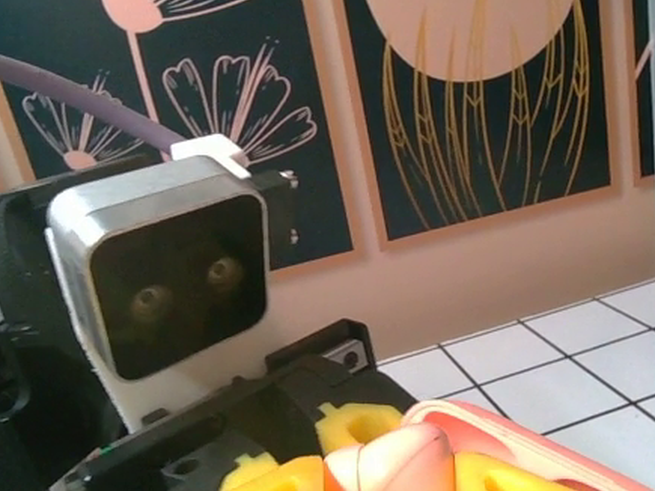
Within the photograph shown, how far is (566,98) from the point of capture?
2.341ft

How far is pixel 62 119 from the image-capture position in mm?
624

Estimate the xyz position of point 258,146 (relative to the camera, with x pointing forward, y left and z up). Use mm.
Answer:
(662, 74, 107)

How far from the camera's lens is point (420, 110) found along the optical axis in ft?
2.25

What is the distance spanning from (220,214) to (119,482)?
0.230 ft

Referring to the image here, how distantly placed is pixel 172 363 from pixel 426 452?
0.08 m

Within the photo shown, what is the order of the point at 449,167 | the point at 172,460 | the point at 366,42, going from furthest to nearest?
the point at 449,167 > the point at 366,42 > the point at 172,460

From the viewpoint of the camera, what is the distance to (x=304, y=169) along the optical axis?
0.68 m

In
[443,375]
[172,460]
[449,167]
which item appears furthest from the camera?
[449,167]

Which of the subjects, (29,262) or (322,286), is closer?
(29,262)

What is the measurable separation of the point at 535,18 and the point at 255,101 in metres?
0.34

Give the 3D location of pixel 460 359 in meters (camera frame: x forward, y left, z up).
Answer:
(0.622, -0.142, -0.121)

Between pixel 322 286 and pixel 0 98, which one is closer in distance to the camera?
pixel 0 98

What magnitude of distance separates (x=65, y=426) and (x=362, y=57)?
524 millimetres

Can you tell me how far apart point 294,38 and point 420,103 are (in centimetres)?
15.8

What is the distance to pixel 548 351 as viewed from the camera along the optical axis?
593 mm

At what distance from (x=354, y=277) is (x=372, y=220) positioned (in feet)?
0.23

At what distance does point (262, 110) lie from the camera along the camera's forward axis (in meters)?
0.65

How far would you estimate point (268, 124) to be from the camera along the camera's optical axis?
0.66m

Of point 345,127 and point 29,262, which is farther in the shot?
point 345,127

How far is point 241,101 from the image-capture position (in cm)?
64.8

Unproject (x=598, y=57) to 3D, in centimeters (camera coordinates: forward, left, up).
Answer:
(70.8, -33.1, 22.9)

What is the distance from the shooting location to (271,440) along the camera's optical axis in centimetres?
16.3
